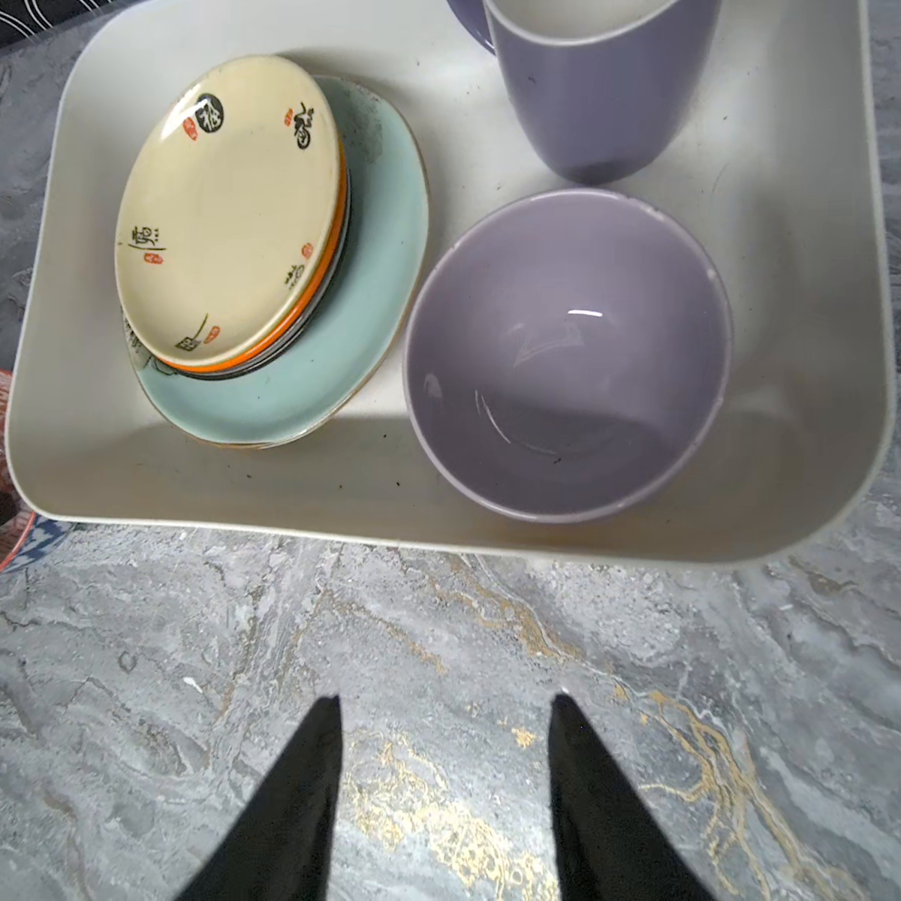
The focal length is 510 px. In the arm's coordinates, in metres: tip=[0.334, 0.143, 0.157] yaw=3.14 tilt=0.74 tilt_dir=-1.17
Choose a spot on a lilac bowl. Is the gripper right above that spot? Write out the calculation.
Lilac bowl: at (570, 326)
Going straight down, the gripper lands at: (546, 620)
Gap right in the picture: about 0.020 m
Gap up in the picture: about 0.124 m
Picture right, in the arm's axes = (cos(yaw), sin(yaw)) = (cos(3.14), sin(3.14)) = (-1.000, 0.002)
Picture up, in the arm's axes = (-sin(yaw), cos(yaw)) = (-0.002, -1.000)
Move = gap right * picture right + gap up * picture up = 0.020 * (-1.000, 0.002) + 0.124 * (-0.002, -1.000) = (-0.020, -0.124) m
Goal = tip + move = (0.334, 0.143) + (-0.020, -0.124) = (0.314, 0.019) m
Length of the move = sqrt((-0.020)^2 + (-0.124)^2) = 0.126 m
Lined up (within 0.02 m)? 0.126 >= 0.02, so no
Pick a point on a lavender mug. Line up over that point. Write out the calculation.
Lavender mug: at (600, 64)
Going straight down, the gripper lands at: (546, 620)
Gap right in the picture: about 0.040 m
Gap up in the picture: about 0.186 m
Picture right, in the arm's axes = (cos(yaw), sin(yaw)) = (cos(3.14), sin(3.14)) = (-1.000, 0.002)
Picture up, in the arm's axes = (-sin(yaw), cos(yaw)) = (-0.002, -1.000)
Move = gap right * picture right + gap up * picture up = 0.040 * (-1.000, 0.002) + 0.186 * (-0.002, -1.000) = (-0.040, -0.186) m
Goal = tip + move = (0.334, 0.143) + (-0.040, -0.186) = (0.294, -0.043) m
Length of the move = sqrt((-0.040)^2 + (-0.186)^2) = 0.190 m
Lined up before moving (within 0.02 m)? 0.190 >= 0.02, so no
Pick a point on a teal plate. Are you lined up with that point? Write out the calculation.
Teal plate: at (265, 408)
Going straight down, the gripper lands at: (546, 620)
Gap right in the picture: about -0.137 m
Gap up in the picture: about 0.099 m
Picture right, in the arm's axes = (cos(yaw), sin(yaw)) = (cos(3.14), sin(3.14)) = (-1.000, 0.002)
Picture up, in the arm's axes = (-sin(yaw), cos(yaw)) = (-0.002, -1.000)
Move = gap right * picture right + gap up * picture up = -0.137 * (-1.000, 0.002) + 0.099 * (-0.002, -1.000) = (0.137, -0.099) m
Goal = tip + move = (0.334, 0.143) + (0.137, -0.099) = (0.471, 0.044) m
Length of the move = sqrt(0.137^2 + (-0.099)^2) = 0.169 m
Lined up (within 0.02 m)? 0.169 >= 0.02, so no
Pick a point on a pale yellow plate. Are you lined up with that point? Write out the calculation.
Pale yellow plate: at (235, 182)
Going straight down, the gripper lands at: (546, 620)
Gap right in the picture: about -0.148 m
Gap up in the picture: about 0.213 m
Picture right, in the arm's axes = (cos(yaw), sin(yaw)) = (cos(3.14), sin(3.14)) = (-1.000, 0.002)
Picture up, in the arm's axes = (-sin(yaw), cos(yaw)) = (-0.002, -1.000)
Move = gap right * picture right + gap up * picture up = -0.148 * (-1.000, 0.002) + 0.213 * (-0.002, -1.000) = (0.148, -0.213) m
Goal = tip + move = (0.334, 0.143) + (0.148, -0.213) = (0.482, -0.070) m
Length of the move = sqrt(0.148^2 + (-0.213)^2) = 0.259 m
Lined up (within 0.02 m)? 0.259 >= 0.02, so no
